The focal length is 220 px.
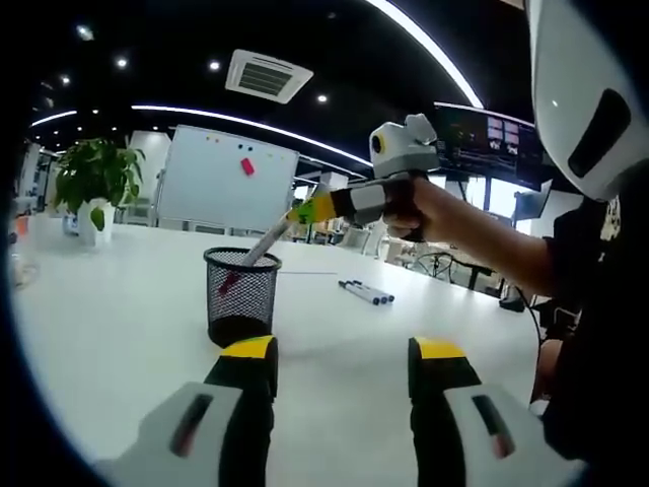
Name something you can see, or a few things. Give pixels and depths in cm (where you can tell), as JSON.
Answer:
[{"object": "white table", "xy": [122, 335]}, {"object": "grey marker", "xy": [265, 244], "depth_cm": 22.4}, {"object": "whiteboard", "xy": [227, 181], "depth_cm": 119.1}, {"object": "potted plant", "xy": [96, 183]}, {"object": "black mesh pen holder", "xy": [241, 294]}]

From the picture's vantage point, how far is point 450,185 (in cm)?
438.9

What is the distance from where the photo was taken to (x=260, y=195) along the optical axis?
1.33m

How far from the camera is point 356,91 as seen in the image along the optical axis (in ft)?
8.30

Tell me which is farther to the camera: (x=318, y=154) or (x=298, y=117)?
(x=318, y=154)

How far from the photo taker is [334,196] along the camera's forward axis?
213 millimetres

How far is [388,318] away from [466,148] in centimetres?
91.3

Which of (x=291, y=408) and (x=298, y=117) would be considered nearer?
(x=291, y=408)

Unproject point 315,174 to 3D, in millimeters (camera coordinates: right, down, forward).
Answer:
(-680, -2173, 6111)

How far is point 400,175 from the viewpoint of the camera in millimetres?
219

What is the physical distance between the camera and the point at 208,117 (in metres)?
3.08

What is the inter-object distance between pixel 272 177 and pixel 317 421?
56.44 inches

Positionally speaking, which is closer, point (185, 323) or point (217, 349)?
point (217, 349)

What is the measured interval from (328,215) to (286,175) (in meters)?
1.33

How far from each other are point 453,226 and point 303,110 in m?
3.90

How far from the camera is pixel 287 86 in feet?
6.85

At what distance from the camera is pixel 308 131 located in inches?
159.80

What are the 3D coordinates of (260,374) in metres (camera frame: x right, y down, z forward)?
(-0.033, 0.053, 0.073)
